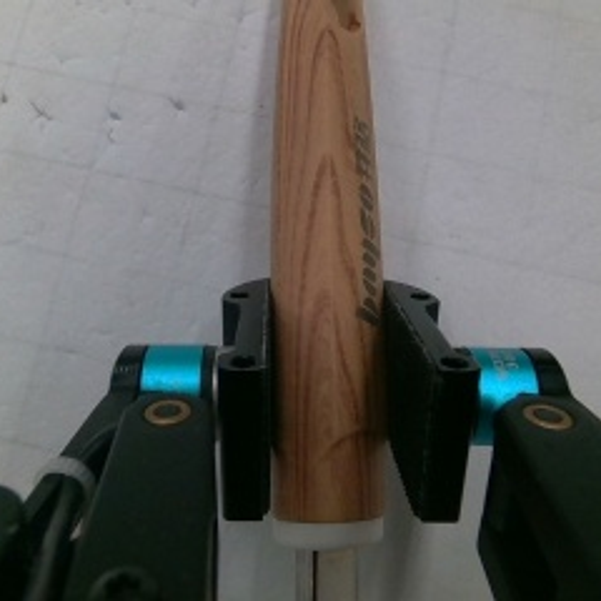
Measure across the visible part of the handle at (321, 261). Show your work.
Real size ≈ 1.6 cm
Edge pixels: (274, 261), (379, 261)
Size in pixels = 379 − 274 = 105 px
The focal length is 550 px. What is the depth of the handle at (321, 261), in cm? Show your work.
Depth = focal length × real size ÷ size in pixels = 550 × 1.6 ÷ 105 = 8.4 cm
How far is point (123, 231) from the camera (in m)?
0.114
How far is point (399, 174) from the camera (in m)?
0.117
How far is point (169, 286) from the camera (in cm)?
11.3
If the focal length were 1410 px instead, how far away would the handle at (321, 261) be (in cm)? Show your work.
Depth = focal length × real size ÷ size in pixels = 1410 × 1.6 ÷ 105 = 21.5 cm
